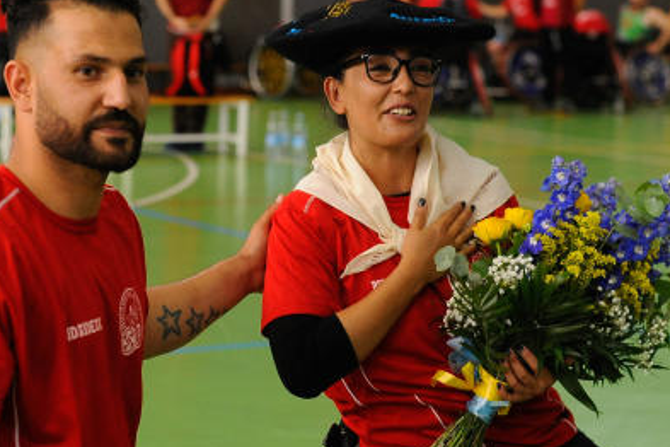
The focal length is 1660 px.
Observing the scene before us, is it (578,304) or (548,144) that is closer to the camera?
(578,304)

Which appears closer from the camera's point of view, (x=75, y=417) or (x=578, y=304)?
(x=75, y=417)

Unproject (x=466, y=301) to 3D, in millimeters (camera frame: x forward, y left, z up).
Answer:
(2948, -233, -137)

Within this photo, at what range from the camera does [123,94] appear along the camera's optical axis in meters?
2.50

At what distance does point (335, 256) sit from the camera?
320 centimetres

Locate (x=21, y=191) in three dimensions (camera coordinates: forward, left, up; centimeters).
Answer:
(251, 47, 5)

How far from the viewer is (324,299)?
3.13 metres

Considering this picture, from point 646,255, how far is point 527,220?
0.72 feet

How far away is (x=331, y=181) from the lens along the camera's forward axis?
3.28 m

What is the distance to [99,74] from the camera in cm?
253

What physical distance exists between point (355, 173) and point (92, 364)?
0.89 meters

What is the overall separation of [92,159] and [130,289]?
0.25 m

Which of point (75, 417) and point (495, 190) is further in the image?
point (495, 190)

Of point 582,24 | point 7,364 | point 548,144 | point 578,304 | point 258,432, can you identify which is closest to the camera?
point 7,364

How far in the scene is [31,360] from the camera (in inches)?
95.9

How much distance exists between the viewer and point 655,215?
299 cm

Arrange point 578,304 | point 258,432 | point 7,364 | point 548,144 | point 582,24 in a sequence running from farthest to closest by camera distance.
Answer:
point 582,24
point 548,144
point 258,432
point 578,304
point 7,364

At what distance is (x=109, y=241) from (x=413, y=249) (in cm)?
67

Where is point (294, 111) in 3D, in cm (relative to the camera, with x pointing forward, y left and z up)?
(2007, 49, 135)

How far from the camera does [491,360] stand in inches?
116

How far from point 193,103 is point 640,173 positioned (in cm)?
386

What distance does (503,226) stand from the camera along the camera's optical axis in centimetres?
300

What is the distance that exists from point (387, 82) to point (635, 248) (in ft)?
2.04
